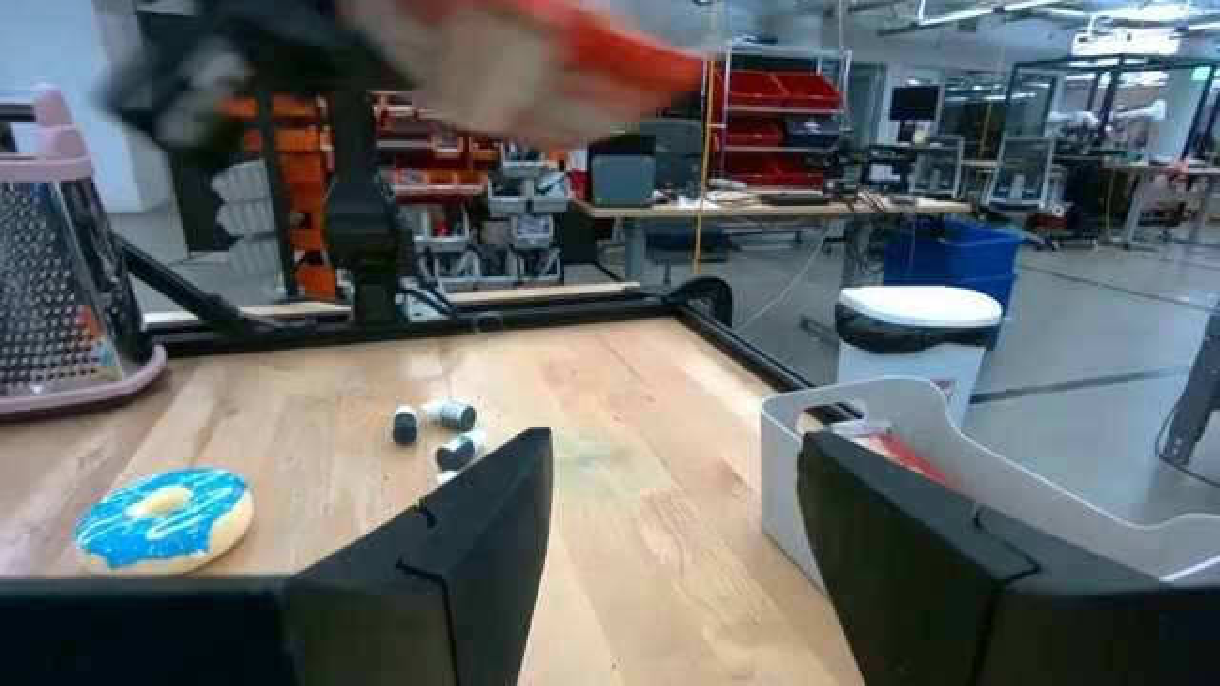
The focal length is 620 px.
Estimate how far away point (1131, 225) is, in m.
4.859
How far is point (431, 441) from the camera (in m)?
0.484
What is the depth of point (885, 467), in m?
0.088
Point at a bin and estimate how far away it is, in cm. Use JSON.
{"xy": [917, 330], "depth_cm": 161.4}
